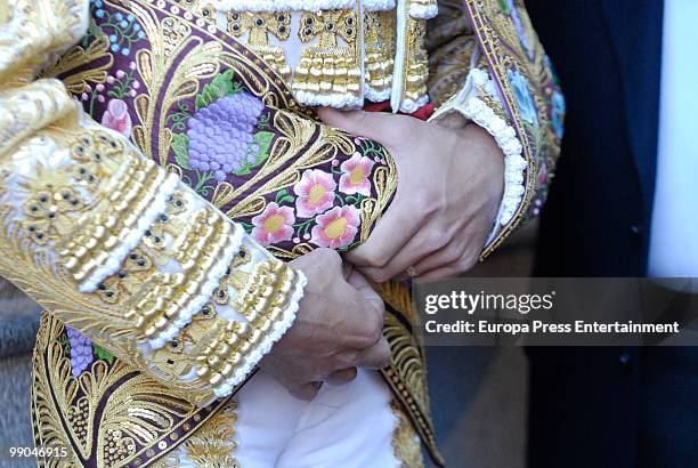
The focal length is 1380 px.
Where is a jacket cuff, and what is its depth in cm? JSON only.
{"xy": [503, 135], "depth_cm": 88.7}
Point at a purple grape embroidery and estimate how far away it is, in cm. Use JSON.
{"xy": [224, 135], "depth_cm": 80.5}
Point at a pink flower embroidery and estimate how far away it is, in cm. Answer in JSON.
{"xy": [337, 227], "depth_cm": 82.6}
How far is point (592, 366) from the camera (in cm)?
112.8
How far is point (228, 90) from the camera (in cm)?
80.8
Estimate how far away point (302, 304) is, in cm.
77.9
